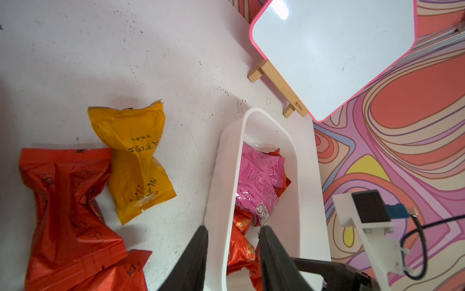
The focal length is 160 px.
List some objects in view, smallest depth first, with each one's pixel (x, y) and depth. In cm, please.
1. red snack packet: [71, 244]; 11.3 cm
2. red snack packet: [127, 274]; 12.7 cm
3. yellow snack packet: [138, 182]; 13.7 cm
4. red snack packet: [241, 253]; 21.1 cm
5. pink snack packet: [256, 193]; 23.2 cm
6. red snack packet: [242, 219]; 23.4 cm
7. pink snack packet: [272, 166]; 28.2 cm
8. red snack packet: [279, 191]; 29.7 cm
9. wooden stand: [265, 67]; 32.8 cm
10. small whiteboard: [327, 52]; 35.8 cm

